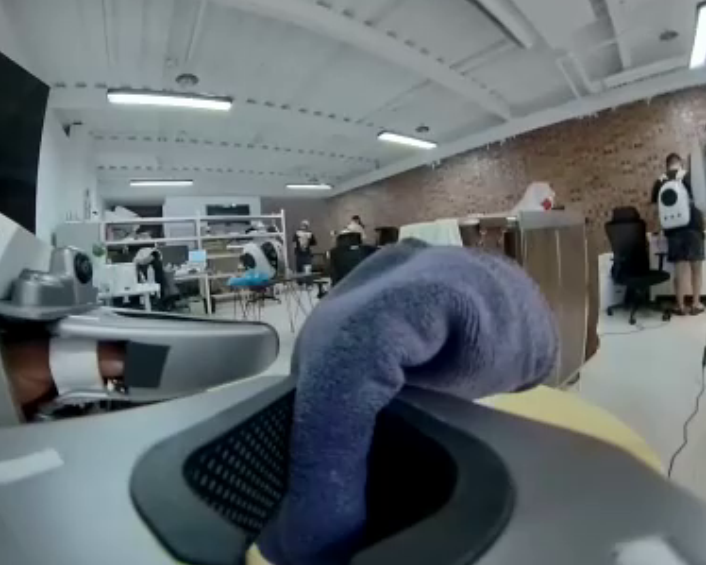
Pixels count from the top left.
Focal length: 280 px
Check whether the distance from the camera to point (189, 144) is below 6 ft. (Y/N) N
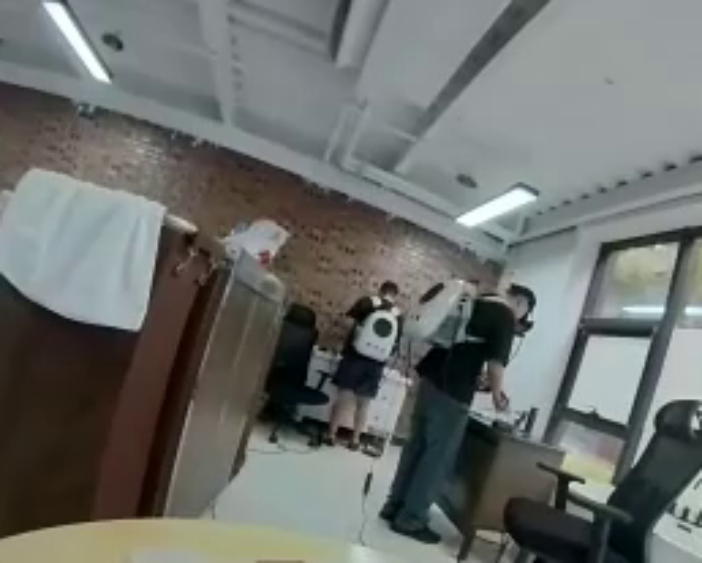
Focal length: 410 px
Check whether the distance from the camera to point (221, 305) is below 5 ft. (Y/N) Y
